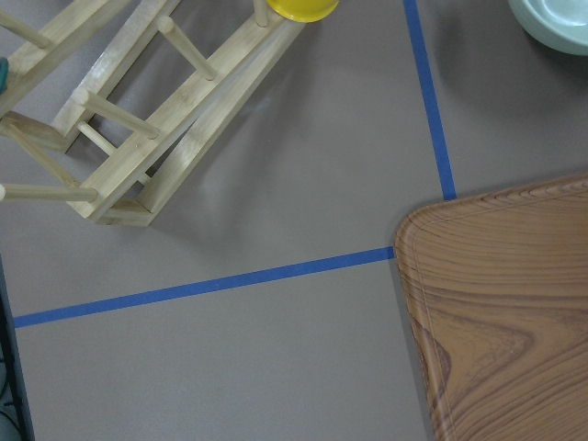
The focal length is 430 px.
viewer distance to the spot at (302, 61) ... 14.2 inches
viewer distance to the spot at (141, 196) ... 14.0 inches
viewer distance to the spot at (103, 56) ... 14.3 inches
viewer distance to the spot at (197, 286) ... 14.4 inches
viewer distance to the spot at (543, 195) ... 12.8 inches
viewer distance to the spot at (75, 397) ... 14.9 inches
